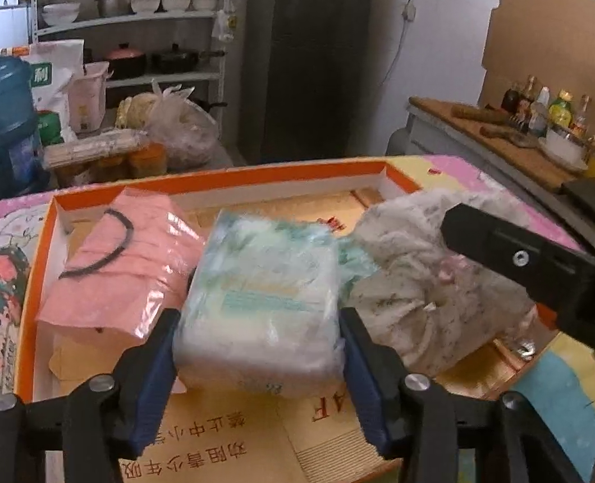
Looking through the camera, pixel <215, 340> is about 99 millimetres away.
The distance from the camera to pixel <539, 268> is 94 millimetres.
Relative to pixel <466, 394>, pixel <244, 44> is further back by 1613 millimetres.
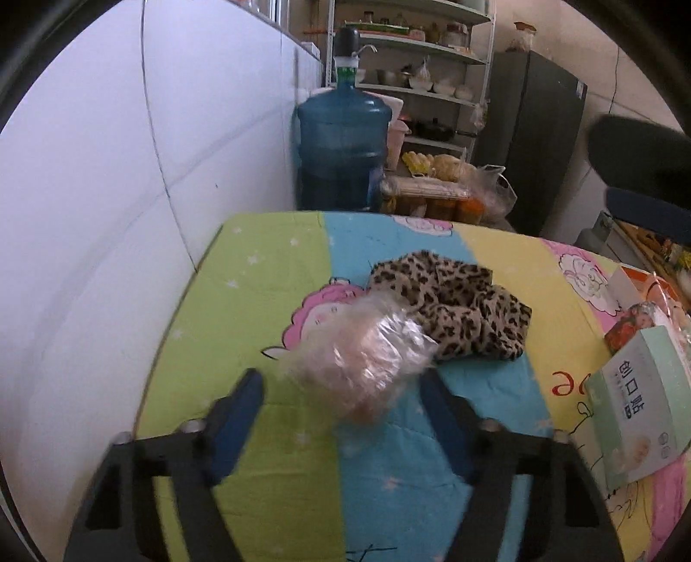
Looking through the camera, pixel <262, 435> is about 116 millimetres away.
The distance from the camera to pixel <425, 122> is 1465 millimetres.
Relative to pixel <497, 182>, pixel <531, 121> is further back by 287 millimetres.
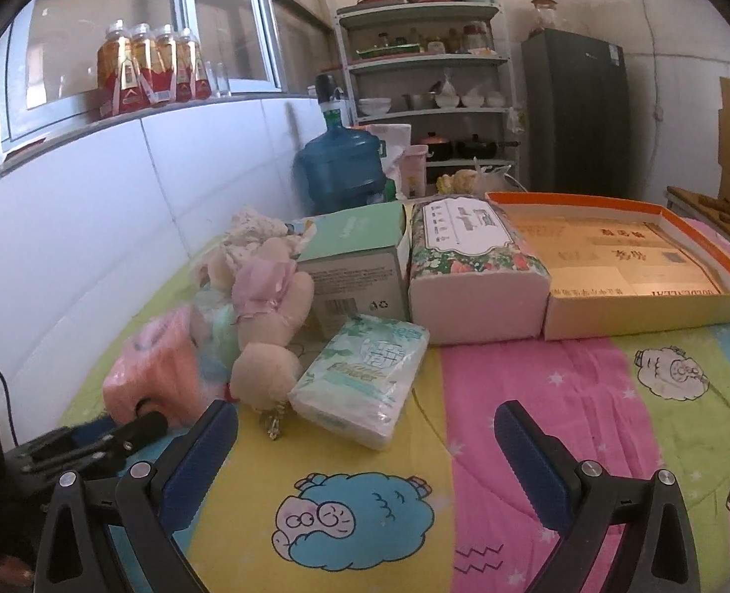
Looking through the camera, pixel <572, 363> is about 158 millimetres away.
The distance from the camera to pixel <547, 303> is 164 millimetres.
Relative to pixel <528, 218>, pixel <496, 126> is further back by 1418 millimetres.
